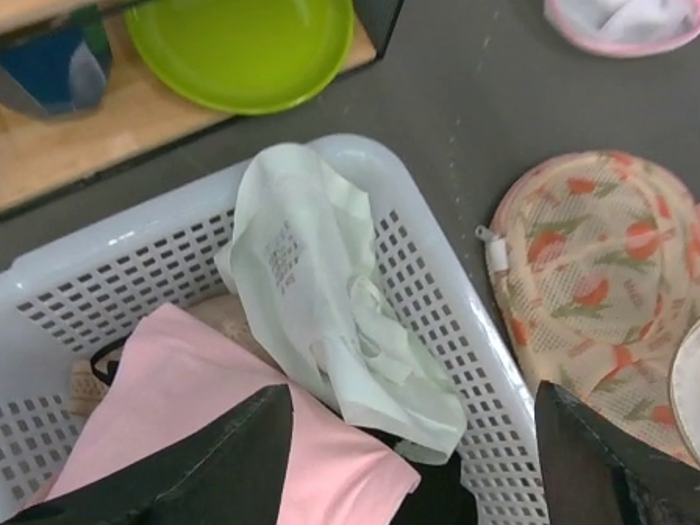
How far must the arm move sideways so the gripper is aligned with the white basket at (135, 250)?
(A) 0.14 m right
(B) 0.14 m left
(B)
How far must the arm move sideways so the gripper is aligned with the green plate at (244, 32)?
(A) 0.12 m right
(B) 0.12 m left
(B)
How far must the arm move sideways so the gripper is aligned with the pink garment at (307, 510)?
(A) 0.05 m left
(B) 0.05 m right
(A)
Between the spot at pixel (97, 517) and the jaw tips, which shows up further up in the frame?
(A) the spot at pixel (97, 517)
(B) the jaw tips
(B)
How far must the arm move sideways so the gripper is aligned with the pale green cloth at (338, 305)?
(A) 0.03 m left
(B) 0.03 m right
(A)
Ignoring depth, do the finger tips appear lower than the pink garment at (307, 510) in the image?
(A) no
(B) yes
(A)
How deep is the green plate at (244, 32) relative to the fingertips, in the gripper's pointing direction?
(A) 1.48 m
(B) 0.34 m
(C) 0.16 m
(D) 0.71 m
(B)
